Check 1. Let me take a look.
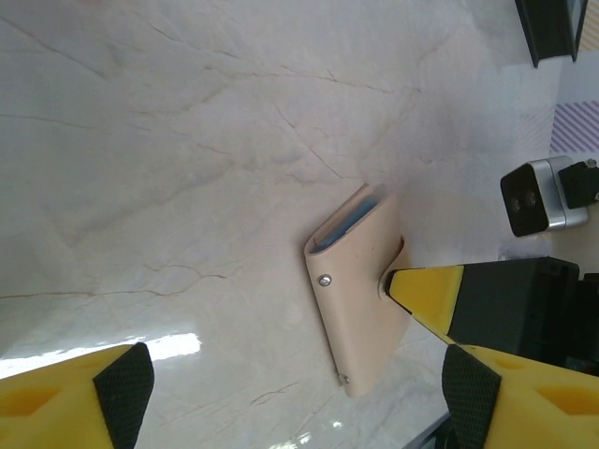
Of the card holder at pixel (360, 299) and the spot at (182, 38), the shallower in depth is the spot at (182, 38).
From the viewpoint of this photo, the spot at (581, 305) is 17.2cm away.
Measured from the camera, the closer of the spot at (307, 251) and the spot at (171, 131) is the spot at (171, 131).
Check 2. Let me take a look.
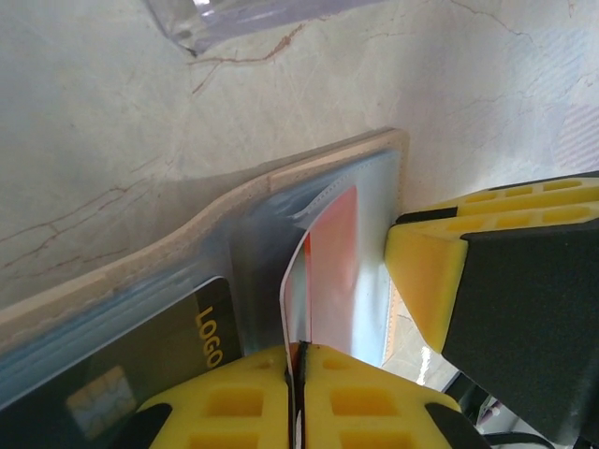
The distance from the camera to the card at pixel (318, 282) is 10.8cm.
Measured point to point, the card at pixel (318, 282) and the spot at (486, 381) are 5.3cm apart.
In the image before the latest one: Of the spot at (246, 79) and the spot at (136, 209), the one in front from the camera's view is the spot at (136, 209).
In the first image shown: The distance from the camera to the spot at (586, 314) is 16.8cm.
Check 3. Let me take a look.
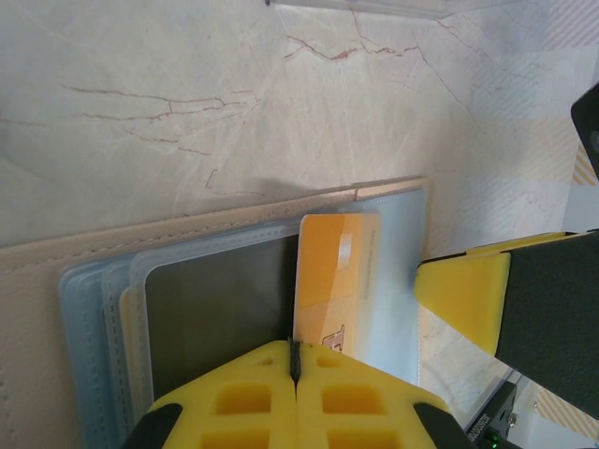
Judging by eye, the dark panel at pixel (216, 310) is 9.2cm from the camera.
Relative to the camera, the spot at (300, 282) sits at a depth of 10.0cm.
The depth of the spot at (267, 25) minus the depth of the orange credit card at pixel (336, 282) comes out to -2.5cm.
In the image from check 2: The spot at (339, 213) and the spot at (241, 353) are 4.7cm apart.
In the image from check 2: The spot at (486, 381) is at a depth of 9.9cm.
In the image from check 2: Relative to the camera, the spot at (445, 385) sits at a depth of 26.4cm.
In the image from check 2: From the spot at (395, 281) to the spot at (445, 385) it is 18.6cm.
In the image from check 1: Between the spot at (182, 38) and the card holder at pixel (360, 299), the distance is 15.2cm.
